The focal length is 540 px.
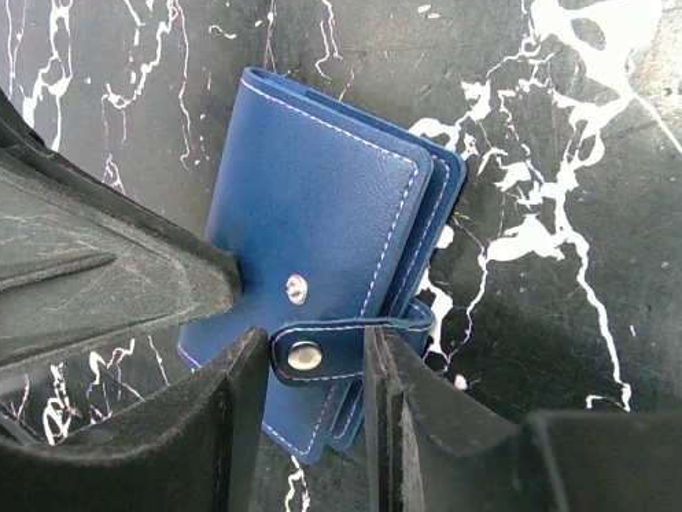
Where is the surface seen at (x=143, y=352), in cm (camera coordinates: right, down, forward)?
(-8.9, 4.3, 24.1)

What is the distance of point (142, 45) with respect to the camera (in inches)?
8.31

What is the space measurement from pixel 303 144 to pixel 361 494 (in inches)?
4.59

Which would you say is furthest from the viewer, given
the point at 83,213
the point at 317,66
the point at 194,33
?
the point at 194,33

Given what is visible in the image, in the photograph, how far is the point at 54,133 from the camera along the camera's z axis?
0.842ft

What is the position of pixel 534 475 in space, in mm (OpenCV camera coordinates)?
(13, 14, 34)

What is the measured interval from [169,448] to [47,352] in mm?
95

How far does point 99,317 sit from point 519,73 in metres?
0.13

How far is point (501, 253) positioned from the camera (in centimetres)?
14.1

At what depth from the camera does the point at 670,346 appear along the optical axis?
12.1cm

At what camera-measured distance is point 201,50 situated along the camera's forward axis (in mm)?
193

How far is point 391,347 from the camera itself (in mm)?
121

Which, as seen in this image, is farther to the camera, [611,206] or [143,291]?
[143,291]

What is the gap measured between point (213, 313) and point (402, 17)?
0.10 m

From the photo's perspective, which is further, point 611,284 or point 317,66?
point 317,66

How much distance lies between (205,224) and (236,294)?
0.05 metres

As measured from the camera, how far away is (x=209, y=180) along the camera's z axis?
20.0cm

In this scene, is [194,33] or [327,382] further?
[194,33]

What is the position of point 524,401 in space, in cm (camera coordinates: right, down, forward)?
(4.9, 3.9, 14.3)

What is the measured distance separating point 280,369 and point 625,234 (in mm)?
92

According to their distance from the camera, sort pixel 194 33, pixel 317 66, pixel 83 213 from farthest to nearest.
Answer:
pixel 194 33, pixel 317 66, pixel 83 213

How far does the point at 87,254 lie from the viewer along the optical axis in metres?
0.15

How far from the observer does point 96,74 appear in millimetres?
231
